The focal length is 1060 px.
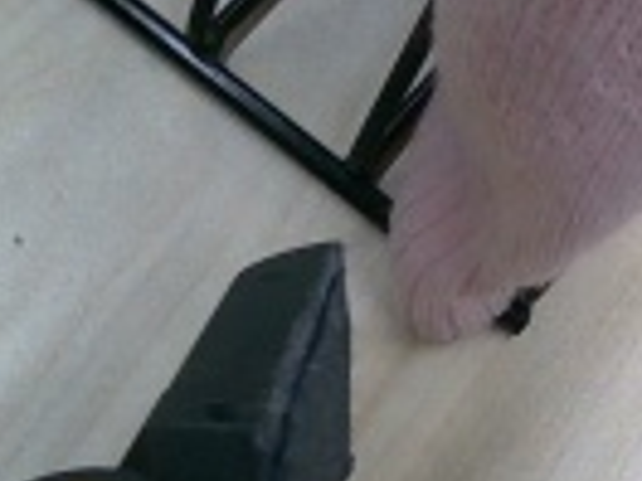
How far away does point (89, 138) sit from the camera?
0.559ft

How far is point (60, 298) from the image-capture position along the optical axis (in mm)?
164

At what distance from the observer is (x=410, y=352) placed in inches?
6.42

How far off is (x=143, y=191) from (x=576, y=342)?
0.071 meters

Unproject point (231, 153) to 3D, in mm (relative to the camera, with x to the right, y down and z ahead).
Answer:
(-13, -14, 170)

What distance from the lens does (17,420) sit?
0.526ft

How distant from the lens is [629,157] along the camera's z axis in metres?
0.102

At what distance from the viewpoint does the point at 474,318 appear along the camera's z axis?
0.156m

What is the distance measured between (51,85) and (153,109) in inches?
0.63

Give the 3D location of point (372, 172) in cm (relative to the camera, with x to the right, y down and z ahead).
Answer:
(0.9, -1.1, 16.6)

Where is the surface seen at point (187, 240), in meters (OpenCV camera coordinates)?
(-0.020, 0.000, 0.167)

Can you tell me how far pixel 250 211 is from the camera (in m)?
0.168

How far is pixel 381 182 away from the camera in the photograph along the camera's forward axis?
6.61 inches

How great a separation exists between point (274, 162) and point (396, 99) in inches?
1.02

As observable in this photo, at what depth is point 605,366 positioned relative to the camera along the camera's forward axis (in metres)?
0.163

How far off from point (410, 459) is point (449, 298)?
27 millimetres
